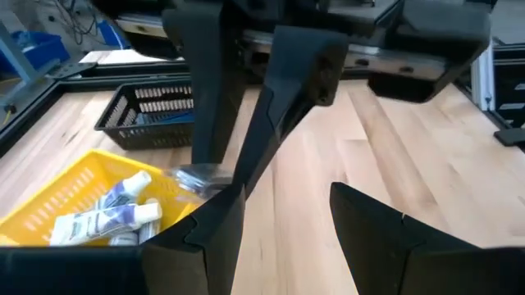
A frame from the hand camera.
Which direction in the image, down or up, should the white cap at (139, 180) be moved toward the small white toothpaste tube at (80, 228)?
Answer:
Down
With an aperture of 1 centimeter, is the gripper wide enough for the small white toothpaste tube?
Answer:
No
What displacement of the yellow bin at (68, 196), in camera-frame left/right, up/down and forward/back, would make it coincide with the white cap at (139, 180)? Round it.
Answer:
Right 8 centimeters, up 2 centimeters, back 1 centimeter
